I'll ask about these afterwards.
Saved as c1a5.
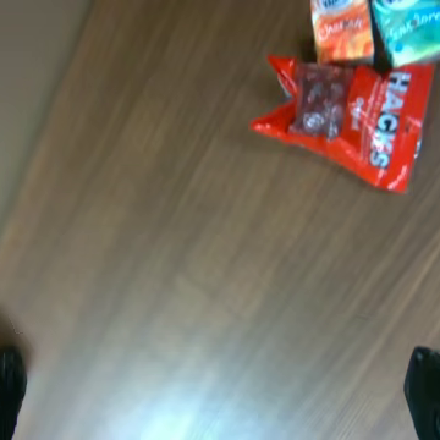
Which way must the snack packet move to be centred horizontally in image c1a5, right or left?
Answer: left
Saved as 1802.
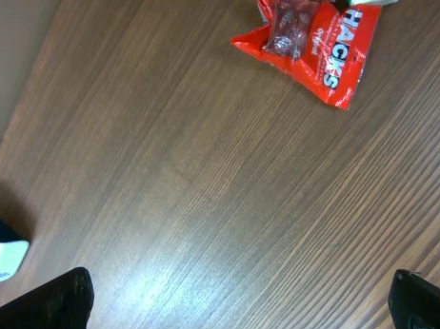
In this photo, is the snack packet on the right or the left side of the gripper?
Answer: right
